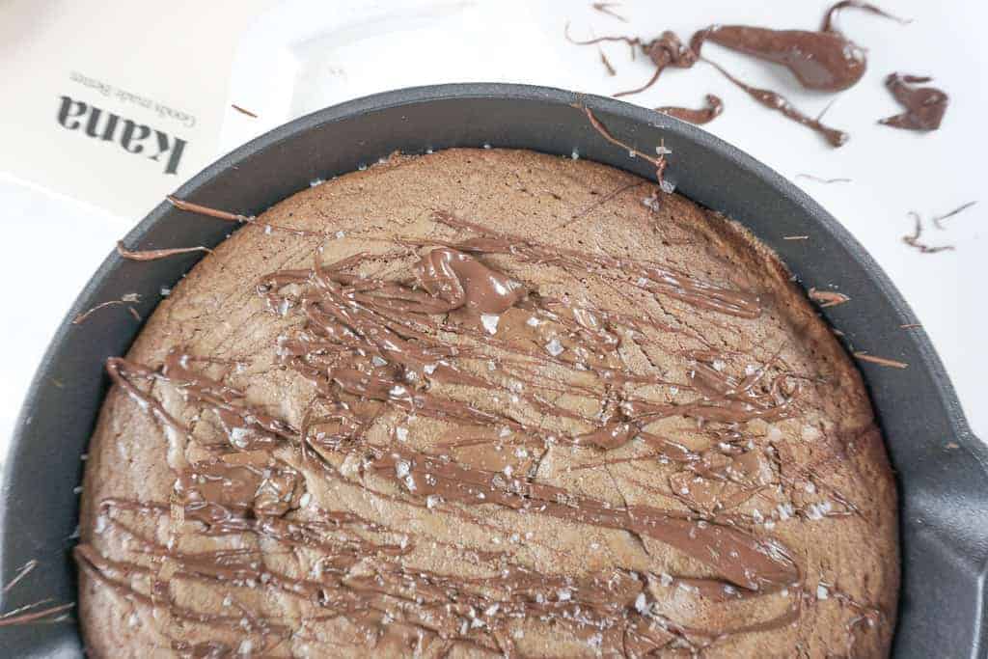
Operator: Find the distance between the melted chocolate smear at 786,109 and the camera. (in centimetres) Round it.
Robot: 26 centimeters
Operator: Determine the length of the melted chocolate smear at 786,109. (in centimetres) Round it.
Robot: 5 centimeters
